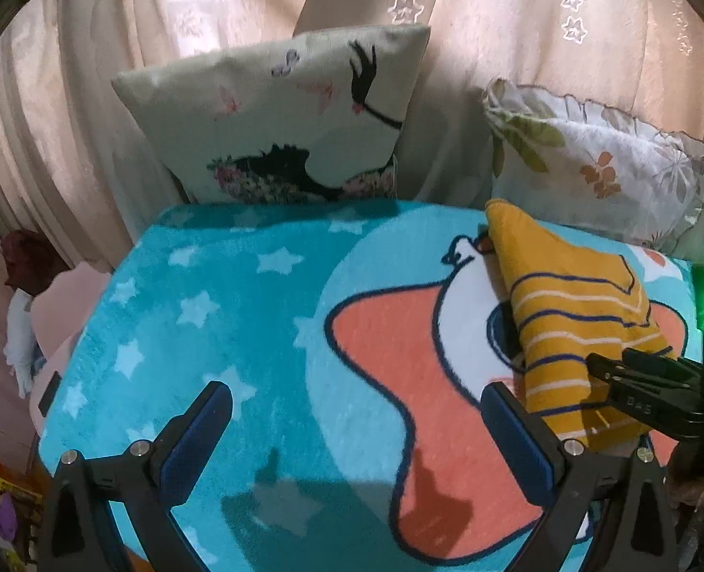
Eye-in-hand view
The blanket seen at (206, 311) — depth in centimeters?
approx. 30.9 cm
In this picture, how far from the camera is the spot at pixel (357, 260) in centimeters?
approx. 34.4 cm
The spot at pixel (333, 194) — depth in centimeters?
approx. 39.2 cm
